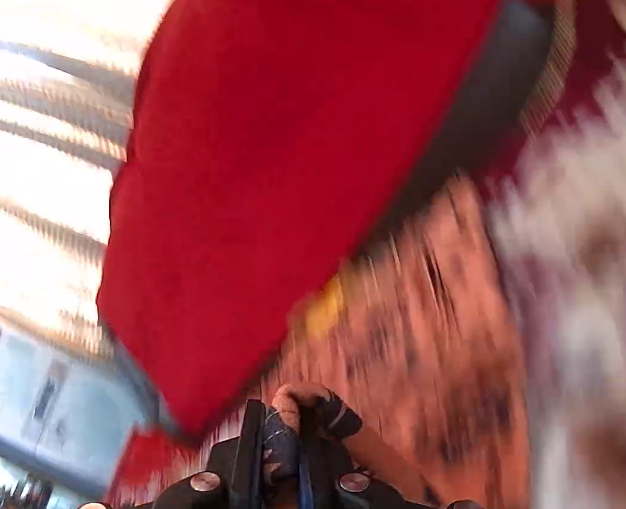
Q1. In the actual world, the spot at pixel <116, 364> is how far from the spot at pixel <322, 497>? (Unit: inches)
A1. 65.0 inches

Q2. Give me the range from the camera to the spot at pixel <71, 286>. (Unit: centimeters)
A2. 118.3 centimeters

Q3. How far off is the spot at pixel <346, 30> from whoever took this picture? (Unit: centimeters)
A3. 41.2 centimeters

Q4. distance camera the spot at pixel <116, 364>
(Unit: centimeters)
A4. 140.9 centimeters

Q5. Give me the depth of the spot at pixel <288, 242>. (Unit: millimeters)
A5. 567 millimeters

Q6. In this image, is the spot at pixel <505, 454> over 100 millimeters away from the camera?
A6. Yes

